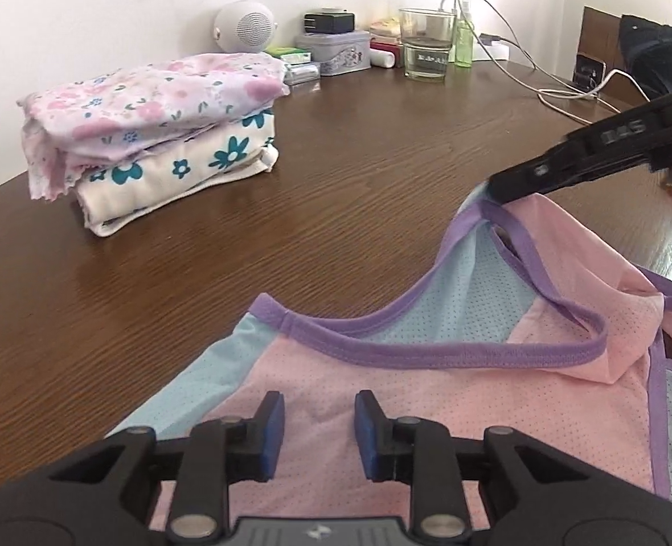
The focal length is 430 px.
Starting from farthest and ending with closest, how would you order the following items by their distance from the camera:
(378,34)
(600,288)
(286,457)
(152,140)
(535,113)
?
(378,34), (535,113), (152,140), (600,288), (286,457)

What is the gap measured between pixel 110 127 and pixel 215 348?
0.521 ft

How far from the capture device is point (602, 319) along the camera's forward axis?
18.7 centimetres

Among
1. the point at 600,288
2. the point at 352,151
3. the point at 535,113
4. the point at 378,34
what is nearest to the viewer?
the point at 600,288

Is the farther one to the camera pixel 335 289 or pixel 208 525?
pixel 335 289

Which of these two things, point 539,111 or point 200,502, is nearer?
point 200,502

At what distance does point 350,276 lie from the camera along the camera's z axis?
23.7 centimetres

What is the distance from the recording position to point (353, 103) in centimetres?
47.7

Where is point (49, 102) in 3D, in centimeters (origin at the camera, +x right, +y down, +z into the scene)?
(-18.7, -11.7, 21.7)

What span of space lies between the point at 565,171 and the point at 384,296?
0.387 ft

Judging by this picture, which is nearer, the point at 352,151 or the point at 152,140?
the point at 152,140

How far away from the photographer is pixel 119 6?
0.398 m

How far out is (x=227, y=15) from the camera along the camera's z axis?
464 millimetres

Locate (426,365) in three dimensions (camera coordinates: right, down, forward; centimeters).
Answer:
(4.0, 4.1, 18.2)

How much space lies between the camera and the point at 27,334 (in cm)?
20.3

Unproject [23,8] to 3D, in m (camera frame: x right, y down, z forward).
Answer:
(-0.350, -0.315, 0.313)

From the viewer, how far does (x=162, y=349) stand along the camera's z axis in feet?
0.646

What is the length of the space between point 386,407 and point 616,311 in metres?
0.135

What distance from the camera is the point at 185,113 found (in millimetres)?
259

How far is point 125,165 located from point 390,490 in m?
0.259

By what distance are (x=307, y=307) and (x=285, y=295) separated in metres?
0.015

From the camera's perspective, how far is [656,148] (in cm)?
14.9

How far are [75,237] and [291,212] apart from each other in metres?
0.168
